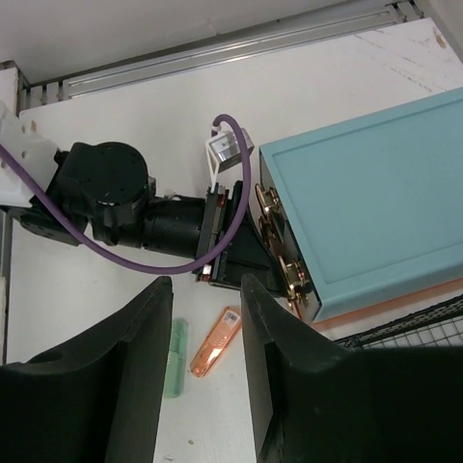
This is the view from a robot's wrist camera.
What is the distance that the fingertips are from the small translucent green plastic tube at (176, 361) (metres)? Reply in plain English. The straight-line distance between the gripper tips and the small translucent green plastic tube at (176, 361) is 0.298 metres.
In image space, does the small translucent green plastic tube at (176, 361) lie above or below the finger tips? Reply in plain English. The small translucent green plastic tube at (176, 361) appears below the finger tips in the picture.
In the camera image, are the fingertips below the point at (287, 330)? No.
